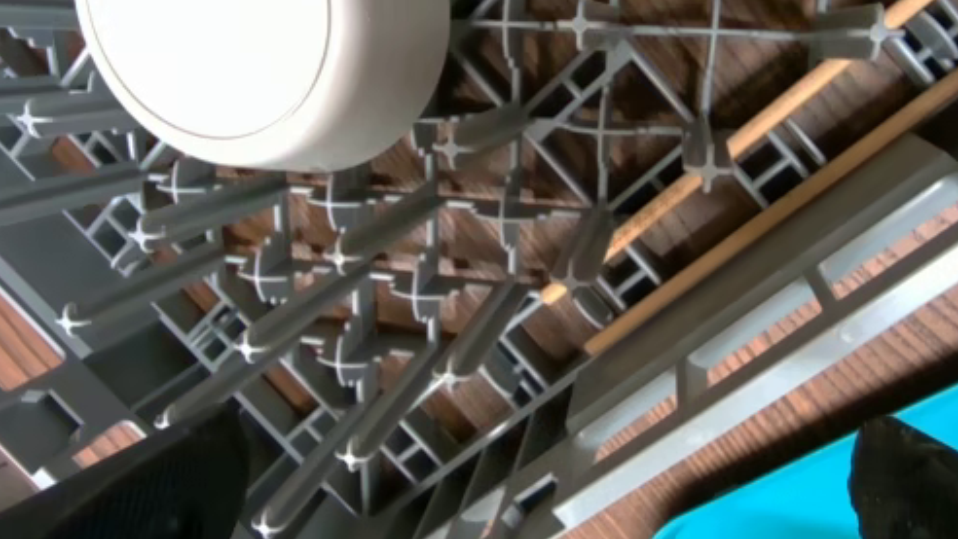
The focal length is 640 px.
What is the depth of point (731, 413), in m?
0.18
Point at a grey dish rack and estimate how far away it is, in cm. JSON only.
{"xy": [415, 255], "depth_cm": 29.1}
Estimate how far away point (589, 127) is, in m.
0.25
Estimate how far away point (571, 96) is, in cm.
25.3
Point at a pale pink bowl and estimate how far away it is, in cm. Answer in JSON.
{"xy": [248, 0], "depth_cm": 17.9}
